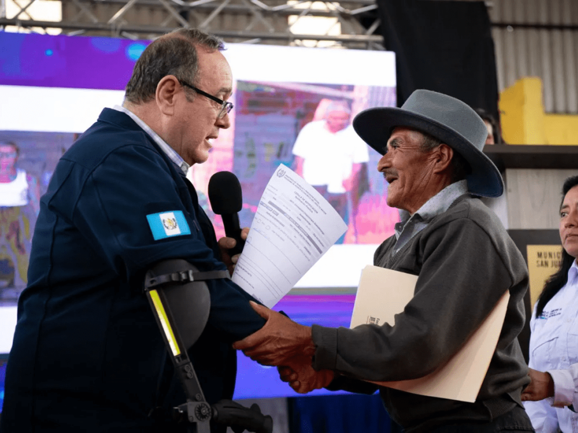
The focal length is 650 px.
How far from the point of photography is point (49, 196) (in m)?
1.60

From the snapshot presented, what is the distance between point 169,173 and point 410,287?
2.41 feet

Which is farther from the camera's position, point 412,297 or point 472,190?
point 472,190

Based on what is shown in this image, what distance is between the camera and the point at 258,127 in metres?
4.60

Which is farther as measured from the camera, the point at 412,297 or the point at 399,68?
the point at 399,68

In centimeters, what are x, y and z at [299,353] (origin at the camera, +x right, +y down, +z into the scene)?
(3, 39, 182)

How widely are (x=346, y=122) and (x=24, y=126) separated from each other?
2.18m

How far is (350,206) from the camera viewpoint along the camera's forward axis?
4594mm

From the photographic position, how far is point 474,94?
227 inches

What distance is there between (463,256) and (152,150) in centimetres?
85

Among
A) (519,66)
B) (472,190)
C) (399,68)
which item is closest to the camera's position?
(472,190)

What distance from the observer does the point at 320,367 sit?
5.62 feet

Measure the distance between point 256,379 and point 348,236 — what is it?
3.80ft

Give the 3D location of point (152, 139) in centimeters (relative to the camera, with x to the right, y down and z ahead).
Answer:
(-36, -20, 174)

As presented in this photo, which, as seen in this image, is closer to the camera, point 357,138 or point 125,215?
point 125,215

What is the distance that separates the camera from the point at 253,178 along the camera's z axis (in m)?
4.52

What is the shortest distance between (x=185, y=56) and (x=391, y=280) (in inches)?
33.8

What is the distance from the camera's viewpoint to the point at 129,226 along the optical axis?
1.44m

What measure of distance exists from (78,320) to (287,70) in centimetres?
346

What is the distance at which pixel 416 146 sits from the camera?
2.10 m

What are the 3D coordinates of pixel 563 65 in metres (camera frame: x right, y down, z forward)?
(5.32, -2.92, 12.50)

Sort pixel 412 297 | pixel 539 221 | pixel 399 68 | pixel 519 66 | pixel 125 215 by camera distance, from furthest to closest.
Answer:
pixel 519 66 → pixel 399 68 → pixel 539 221 → pixel 412 297 → pixel 125 215

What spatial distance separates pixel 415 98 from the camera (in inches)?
85.4
